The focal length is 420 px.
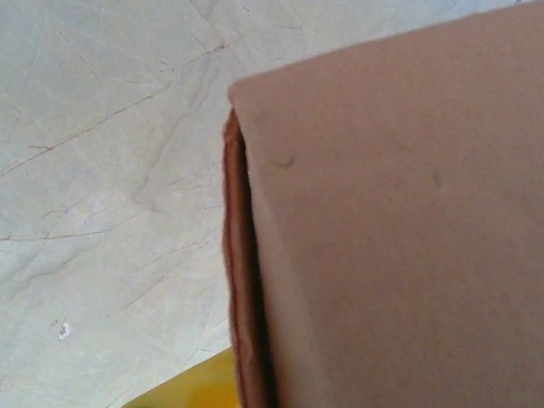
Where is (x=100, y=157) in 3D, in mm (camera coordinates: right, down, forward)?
(-75, -20, 186)

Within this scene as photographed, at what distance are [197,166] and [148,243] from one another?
4.8 centimetres

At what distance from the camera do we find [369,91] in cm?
6.7

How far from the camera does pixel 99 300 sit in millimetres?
214

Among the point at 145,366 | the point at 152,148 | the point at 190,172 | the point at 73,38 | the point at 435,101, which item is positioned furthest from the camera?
the point at 145,366

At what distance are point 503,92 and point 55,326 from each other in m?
0.209

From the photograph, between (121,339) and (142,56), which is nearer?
(142,56)

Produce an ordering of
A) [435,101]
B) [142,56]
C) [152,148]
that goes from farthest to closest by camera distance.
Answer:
1. [152,148]
2. [142,56]
3. [435,101]

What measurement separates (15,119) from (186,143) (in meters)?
0.080

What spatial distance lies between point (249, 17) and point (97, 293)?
16.0 centimetres

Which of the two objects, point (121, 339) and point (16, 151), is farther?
point (121, 339)

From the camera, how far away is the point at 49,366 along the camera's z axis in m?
0.207

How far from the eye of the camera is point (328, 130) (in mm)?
64

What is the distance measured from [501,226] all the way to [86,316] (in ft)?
0.680

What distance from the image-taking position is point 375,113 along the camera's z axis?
0.213 ft

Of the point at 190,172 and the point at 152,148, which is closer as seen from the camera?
the point at 152,148

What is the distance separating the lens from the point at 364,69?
0.070 meters

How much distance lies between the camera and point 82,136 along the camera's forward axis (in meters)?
0.177

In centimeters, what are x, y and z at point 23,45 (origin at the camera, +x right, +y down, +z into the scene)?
(-8.7, -5.6, 14.8)

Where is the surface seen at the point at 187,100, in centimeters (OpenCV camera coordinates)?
(-4.2, -5.1, 20.9)

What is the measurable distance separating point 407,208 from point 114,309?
203mm

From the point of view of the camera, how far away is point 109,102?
0.590ft

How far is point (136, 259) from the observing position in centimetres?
22.3
